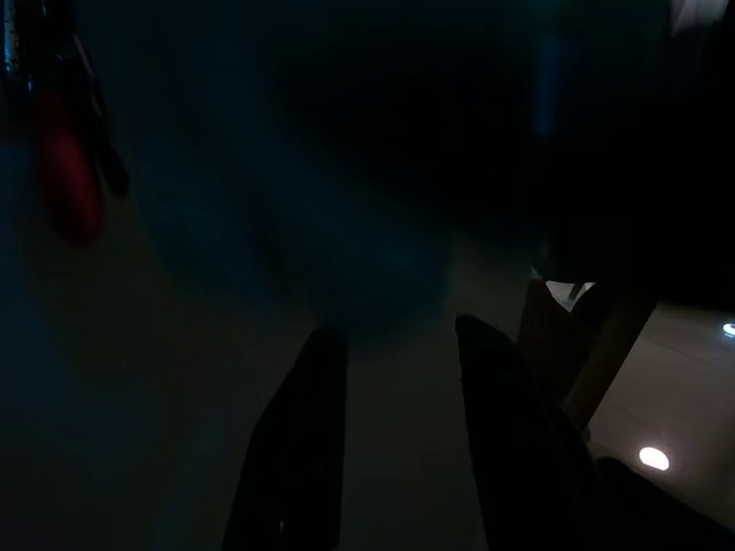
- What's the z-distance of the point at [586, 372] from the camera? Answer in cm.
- 83.0 centimetres
